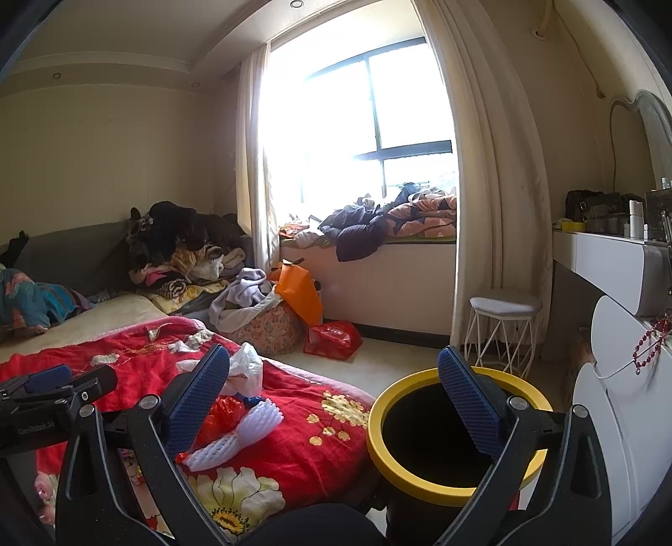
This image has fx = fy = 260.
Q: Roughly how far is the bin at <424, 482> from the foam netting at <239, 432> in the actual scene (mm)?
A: 222
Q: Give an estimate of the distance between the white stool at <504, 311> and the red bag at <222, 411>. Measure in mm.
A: 987
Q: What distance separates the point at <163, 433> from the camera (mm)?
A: 58
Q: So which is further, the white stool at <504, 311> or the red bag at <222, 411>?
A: white stool
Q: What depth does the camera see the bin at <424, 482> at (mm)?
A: 187
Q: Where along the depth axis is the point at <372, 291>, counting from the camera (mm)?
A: 1666
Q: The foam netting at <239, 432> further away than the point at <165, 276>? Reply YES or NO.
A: NO
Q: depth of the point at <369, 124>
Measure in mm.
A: 2133
